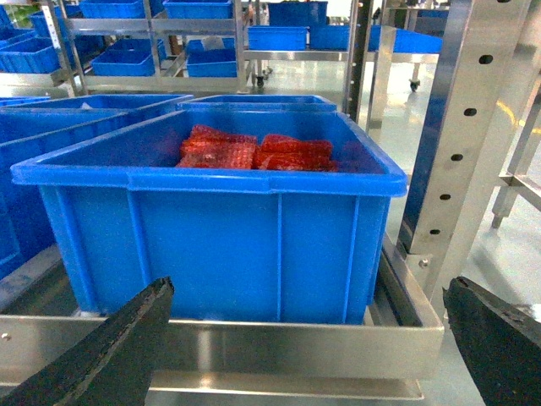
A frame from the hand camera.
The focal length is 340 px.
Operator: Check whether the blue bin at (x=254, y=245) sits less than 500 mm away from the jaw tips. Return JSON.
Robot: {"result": true}
